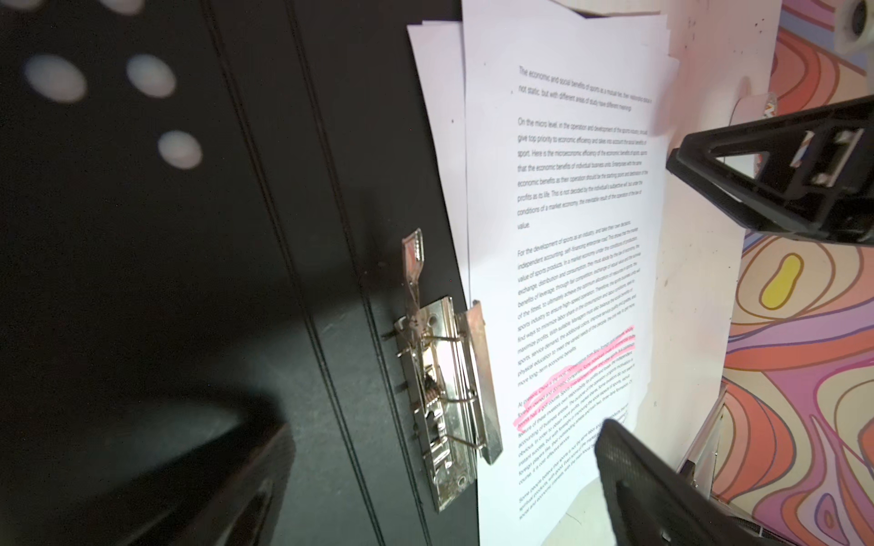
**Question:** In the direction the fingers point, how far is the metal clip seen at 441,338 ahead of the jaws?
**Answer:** 4.2 centimetres

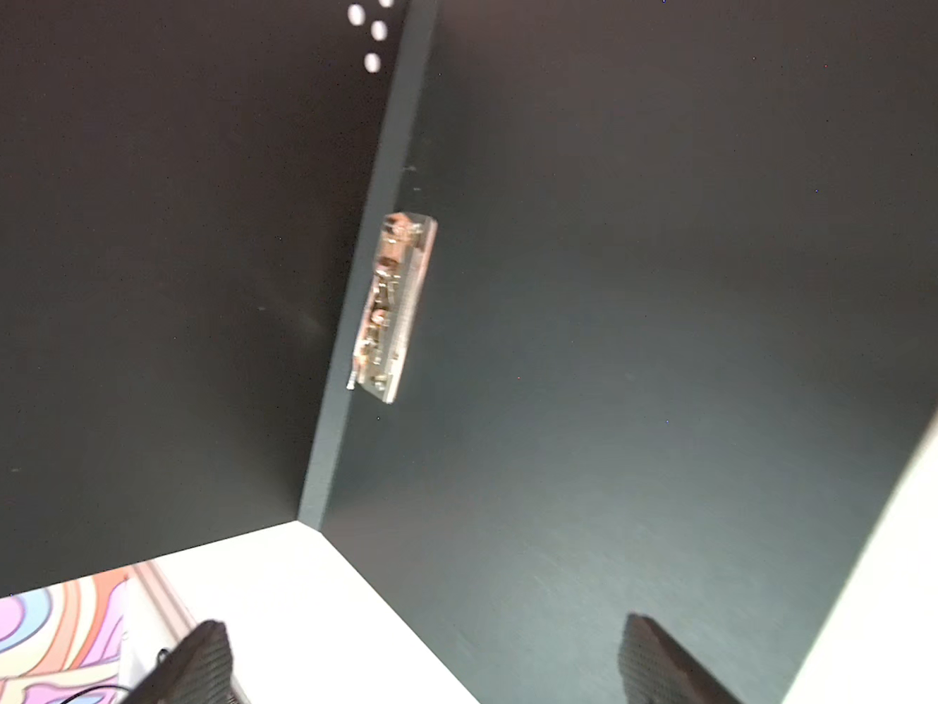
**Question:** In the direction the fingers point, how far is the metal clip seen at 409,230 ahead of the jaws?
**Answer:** 21.2 centimetres

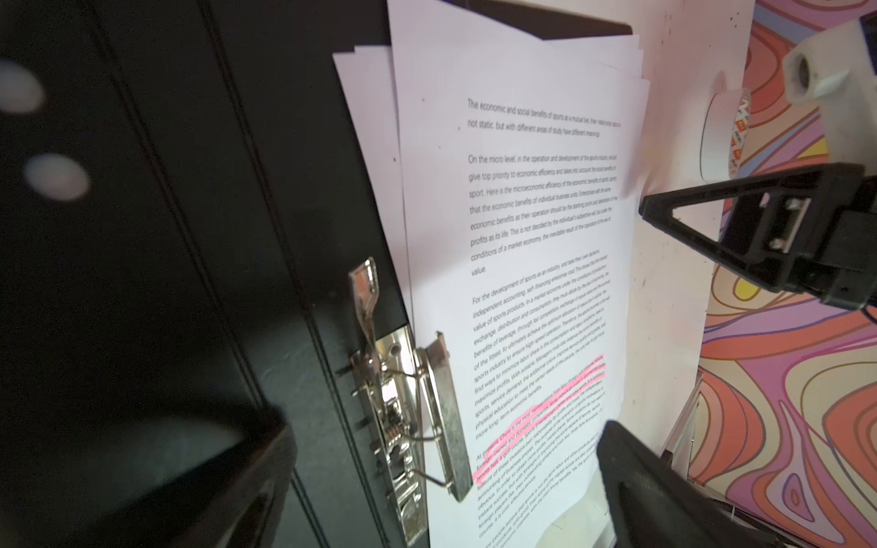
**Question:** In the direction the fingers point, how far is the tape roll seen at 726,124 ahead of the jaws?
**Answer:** 29.3 centimetres

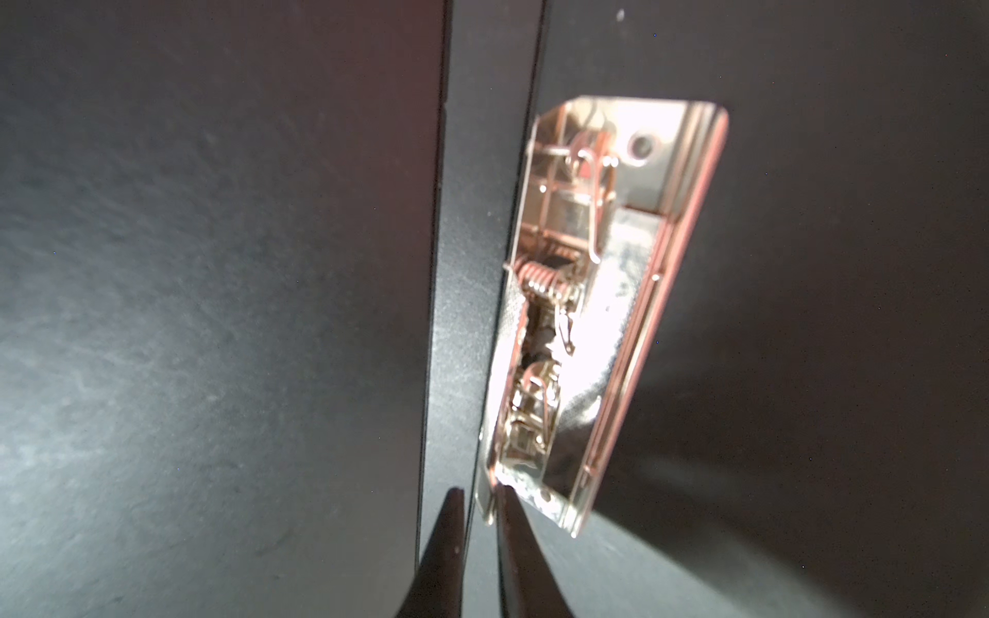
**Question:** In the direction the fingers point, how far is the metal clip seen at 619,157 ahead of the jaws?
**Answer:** 1.5 centimetres

